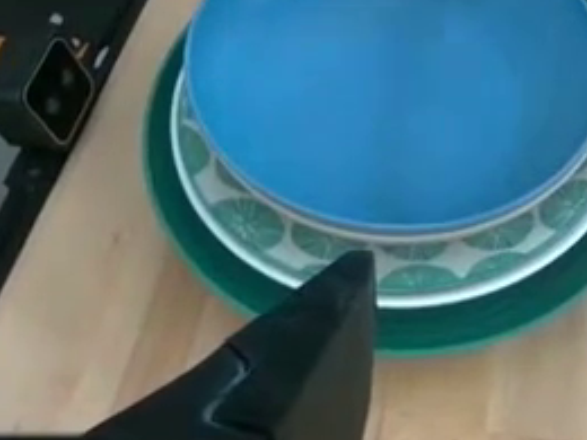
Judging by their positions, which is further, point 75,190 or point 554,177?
point 75,190

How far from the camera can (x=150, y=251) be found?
375mm

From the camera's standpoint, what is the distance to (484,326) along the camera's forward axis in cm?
29.4

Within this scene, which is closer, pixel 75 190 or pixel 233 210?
pixel 233 210

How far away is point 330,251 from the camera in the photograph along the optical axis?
0.31m

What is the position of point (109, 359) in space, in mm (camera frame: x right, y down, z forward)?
(-78, 60, 351)

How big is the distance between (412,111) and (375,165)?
3.5 centimetres

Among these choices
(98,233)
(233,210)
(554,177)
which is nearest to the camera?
(554,177)

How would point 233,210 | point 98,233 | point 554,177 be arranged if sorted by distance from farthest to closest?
point 98,233, point 233,210, point 554,177

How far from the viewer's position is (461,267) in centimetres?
30.3

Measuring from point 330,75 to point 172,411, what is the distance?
11.93 inches

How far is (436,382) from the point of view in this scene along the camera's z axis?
1.056 feet

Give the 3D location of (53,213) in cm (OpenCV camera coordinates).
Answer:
(-11.5, -0.5, 39.4)

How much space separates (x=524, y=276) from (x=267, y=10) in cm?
18.1

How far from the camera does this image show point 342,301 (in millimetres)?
87

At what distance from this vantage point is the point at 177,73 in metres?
0.38

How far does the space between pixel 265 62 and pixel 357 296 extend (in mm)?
282

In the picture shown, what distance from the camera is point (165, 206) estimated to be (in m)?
0.34

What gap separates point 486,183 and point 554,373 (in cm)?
8.9

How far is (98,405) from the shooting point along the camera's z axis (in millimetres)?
342

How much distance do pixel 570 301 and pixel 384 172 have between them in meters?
0.10

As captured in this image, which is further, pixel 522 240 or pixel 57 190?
pixel 57 190

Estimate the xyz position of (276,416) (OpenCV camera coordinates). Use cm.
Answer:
(-0.1, 1.6, 6.4)
